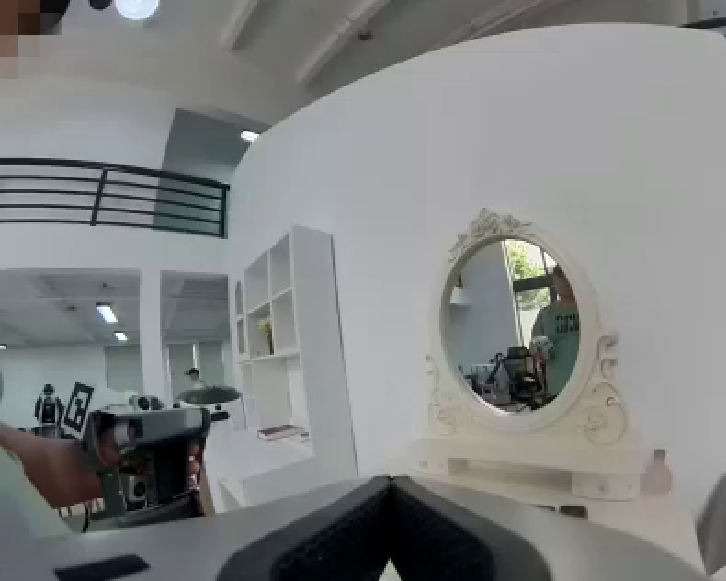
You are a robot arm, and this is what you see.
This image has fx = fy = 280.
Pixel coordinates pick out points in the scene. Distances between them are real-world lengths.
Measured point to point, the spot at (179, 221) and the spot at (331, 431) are 4.0 m apart.
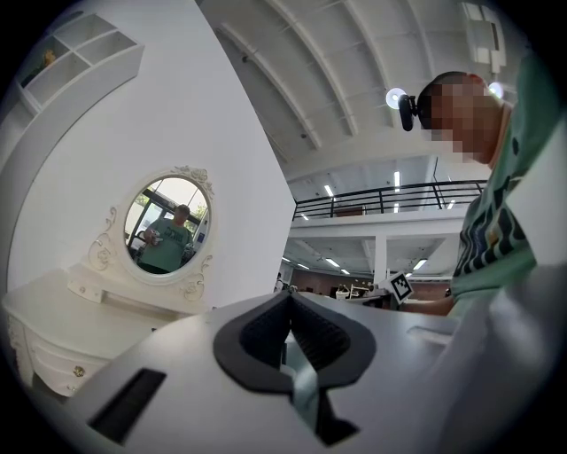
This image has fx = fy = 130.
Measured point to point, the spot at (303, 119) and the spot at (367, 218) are 3.9 m apart.
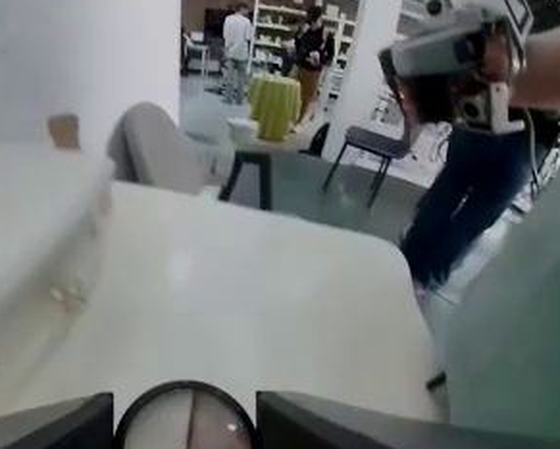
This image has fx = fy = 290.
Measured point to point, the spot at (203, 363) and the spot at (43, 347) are 0.1 m apart.
